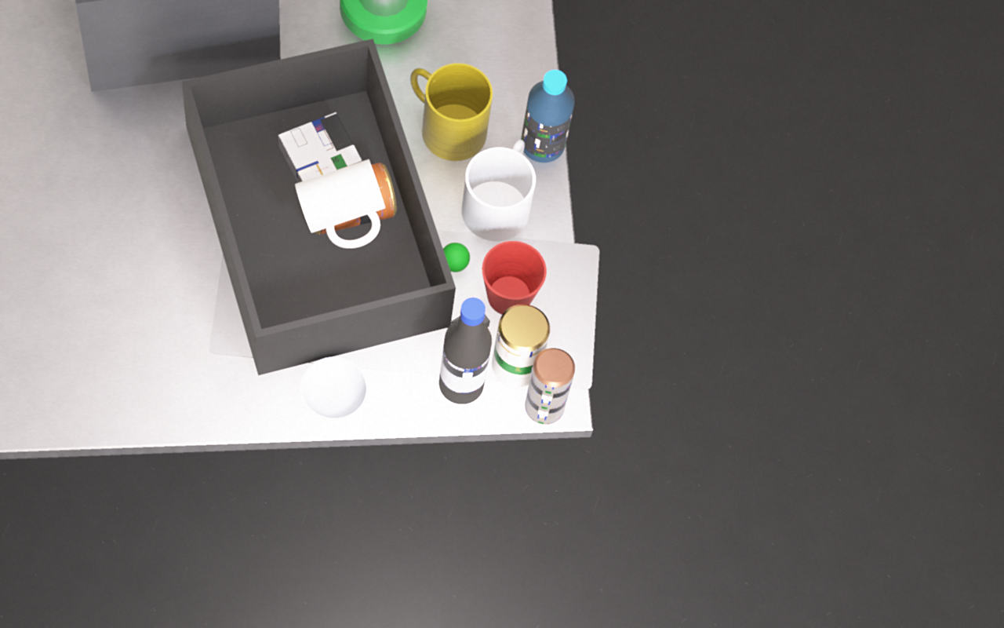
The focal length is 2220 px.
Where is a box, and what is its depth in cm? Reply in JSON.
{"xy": [318, 147], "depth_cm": 297.0}
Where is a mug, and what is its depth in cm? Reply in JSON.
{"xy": [454, 110], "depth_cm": 304.6}
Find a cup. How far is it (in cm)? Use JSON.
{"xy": [512, 275], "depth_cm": 294.1}
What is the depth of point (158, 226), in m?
2.942
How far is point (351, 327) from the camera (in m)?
2.814
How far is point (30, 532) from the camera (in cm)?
341.3
